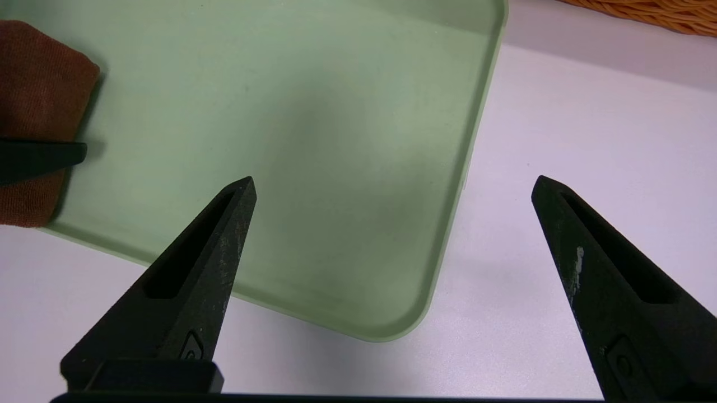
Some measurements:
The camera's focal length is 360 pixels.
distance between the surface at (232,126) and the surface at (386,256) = 15 centimeters
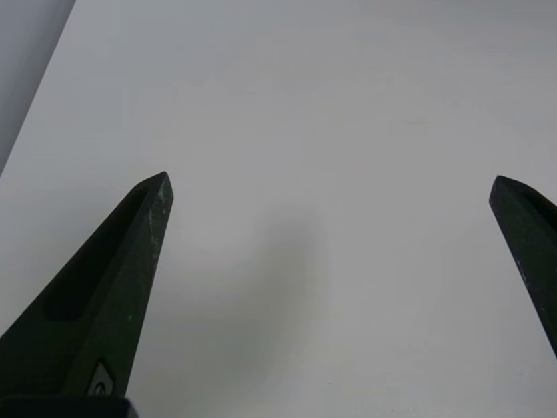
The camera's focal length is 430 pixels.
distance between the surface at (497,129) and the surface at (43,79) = 33 centimeters
